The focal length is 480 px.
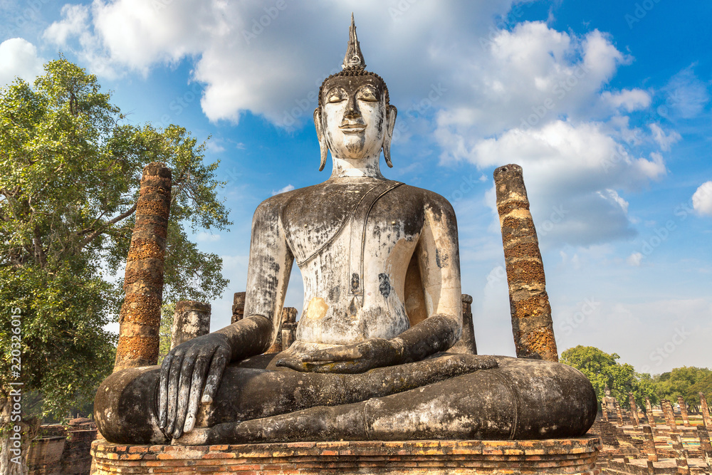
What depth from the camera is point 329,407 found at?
304cm

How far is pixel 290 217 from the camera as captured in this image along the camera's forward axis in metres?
4.56

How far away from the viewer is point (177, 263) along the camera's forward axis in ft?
51.8

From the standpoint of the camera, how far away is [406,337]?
3.62 metres

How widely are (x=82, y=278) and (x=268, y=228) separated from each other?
9225 mm

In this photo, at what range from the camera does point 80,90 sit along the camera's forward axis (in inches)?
574

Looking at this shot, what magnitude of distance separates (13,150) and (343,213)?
10904 mm

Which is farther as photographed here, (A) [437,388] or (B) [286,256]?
(B) [286,256]

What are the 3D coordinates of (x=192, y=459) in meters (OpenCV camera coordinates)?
(-0.95, 1.29, 2.80)

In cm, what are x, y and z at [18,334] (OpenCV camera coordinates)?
(-708, 203, 1016)

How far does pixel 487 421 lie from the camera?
9.60 feet

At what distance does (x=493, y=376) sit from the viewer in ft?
10.2

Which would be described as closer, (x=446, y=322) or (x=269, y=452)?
(x=269, y=452)

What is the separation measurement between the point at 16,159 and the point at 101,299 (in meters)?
3.87

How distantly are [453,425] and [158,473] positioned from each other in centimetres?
174

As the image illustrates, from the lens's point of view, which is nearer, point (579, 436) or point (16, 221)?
point (579, 436)

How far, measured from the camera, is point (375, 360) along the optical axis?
11.0 feet

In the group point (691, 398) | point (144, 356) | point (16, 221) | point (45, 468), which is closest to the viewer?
point (144, 356)

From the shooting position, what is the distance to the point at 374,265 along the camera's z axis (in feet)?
13.9

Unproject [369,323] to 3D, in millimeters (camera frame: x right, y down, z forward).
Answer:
(115, 712, 3996)

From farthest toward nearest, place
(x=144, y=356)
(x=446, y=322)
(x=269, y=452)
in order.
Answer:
(x=144, y=356)
(x=446, y=322)
(x=269, y=452)

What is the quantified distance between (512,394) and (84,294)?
1089 cm

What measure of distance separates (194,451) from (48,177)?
11.2 meters
